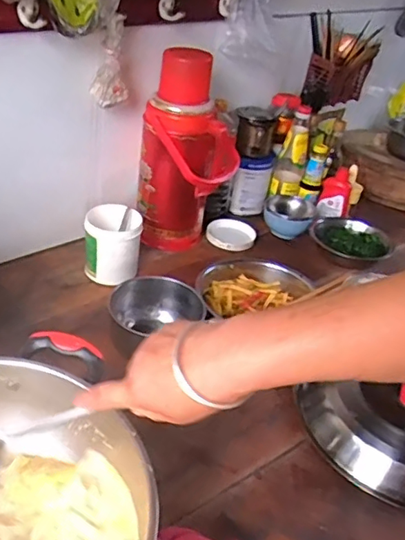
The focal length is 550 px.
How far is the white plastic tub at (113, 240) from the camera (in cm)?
112.2
